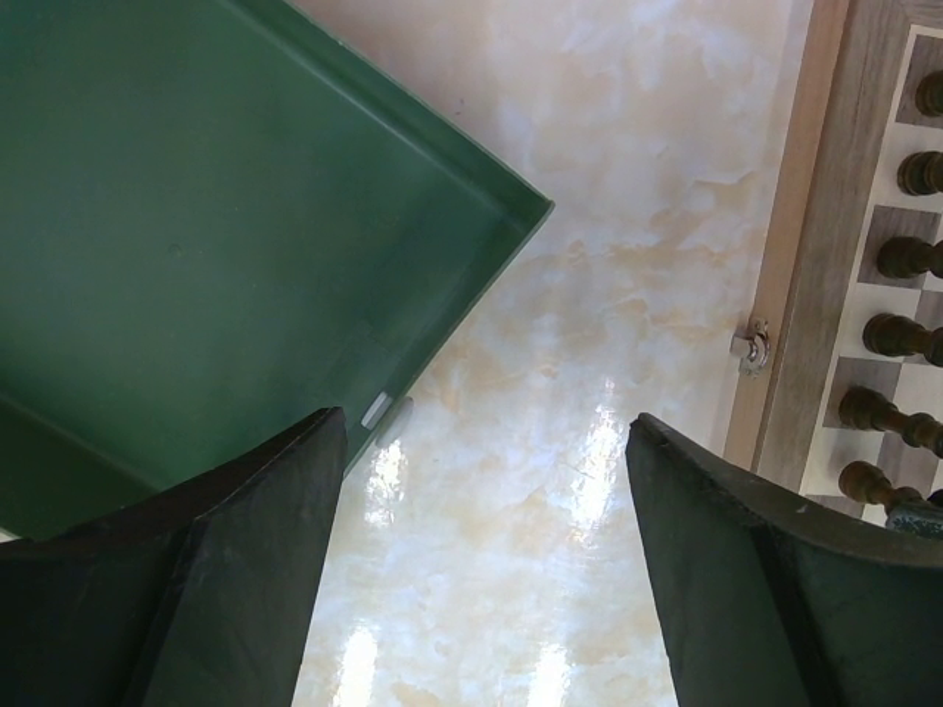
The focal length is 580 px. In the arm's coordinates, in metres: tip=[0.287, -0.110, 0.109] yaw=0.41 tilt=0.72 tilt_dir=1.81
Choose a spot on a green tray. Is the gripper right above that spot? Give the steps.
Green tray: pixel (251, 236)
Spot straight below the gripper: (452, 363)
Error right in the image ~ -0.077 m
Error up in the image ~ 0.053 m
Image right, in the arm's axes = (cos(yaw), sin(yaw)) = (cos(0.41), sin(0.41)) = (0.917, 0.399)
Image up, in the arm's axes = (-sin(yaw), cos(yaw)) = (-0.399, 0.917)
Move = error right * image right + error up * image up = -0.077 * (0.917, 0.399) + 0.053 * (-0.399, 0.917) = (-0.092, 0.018) m
Target = tip + move = (0.287, -0.110) + (-0.092, 0.018) = (0.195, -0.092) m
Distance to move = sqrt((-0.092)**2 + 0.018**2) = 0.094 m
Lined up (within 0.02 m)? 0.094 >= 0.02, so no
